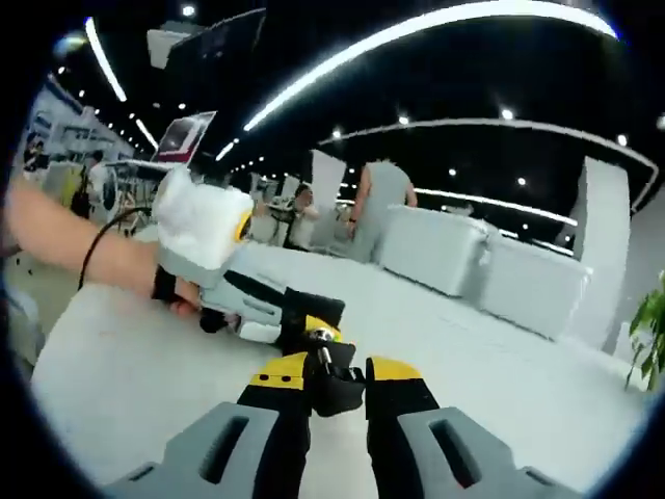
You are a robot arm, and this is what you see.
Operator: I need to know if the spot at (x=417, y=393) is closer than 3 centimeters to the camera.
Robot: no
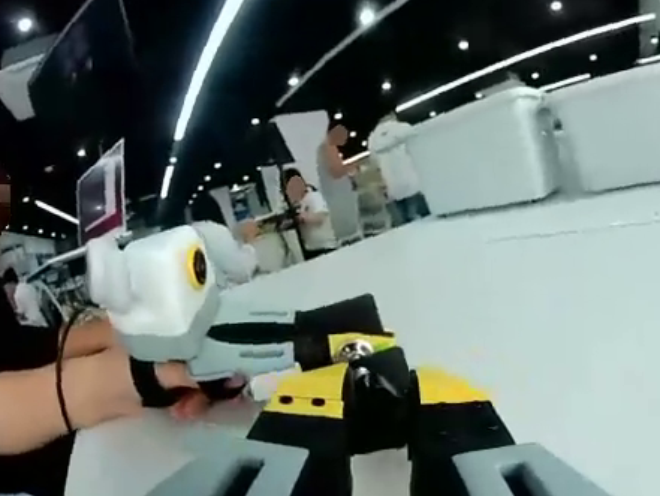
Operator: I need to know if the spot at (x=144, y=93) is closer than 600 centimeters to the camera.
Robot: yes
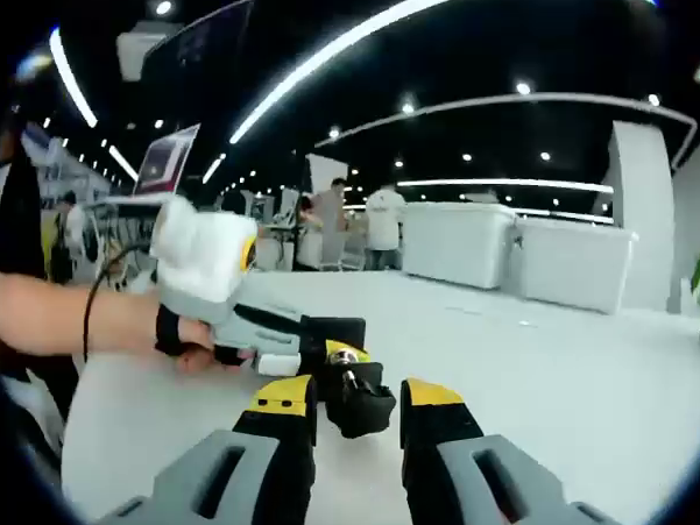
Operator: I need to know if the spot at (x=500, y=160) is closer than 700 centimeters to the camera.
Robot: yes
